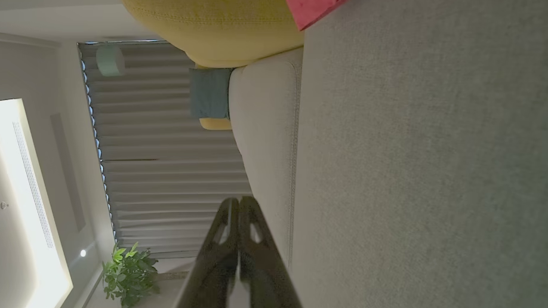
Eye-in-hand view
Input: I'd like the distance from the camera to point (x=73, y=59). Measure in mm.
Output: about 3254 mm
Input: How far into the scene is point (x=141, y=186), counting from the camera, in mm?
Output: about 3839 mm
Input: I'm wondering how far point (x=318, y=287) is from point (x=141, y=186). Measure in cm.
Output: about 399 cm
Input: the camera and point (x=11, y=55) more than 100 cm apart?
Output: yes
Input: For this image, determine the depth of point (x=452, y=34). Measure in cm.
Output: about 15 cm
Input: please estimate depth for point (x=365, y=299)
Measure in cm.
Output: about 22 cm
